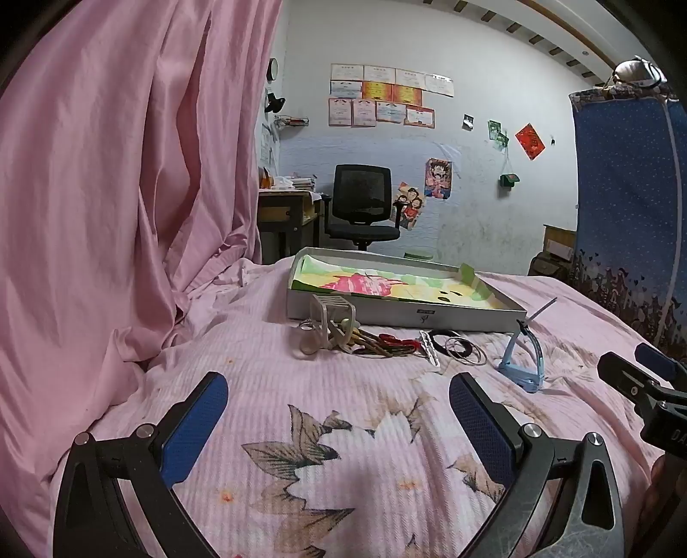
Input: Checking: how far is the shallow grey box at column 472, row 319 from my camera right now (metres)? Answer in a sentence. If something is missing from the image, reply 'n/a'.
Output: In this image, the depth of the shallow grey box at column 472, row 319 is roughly 0.312 m.
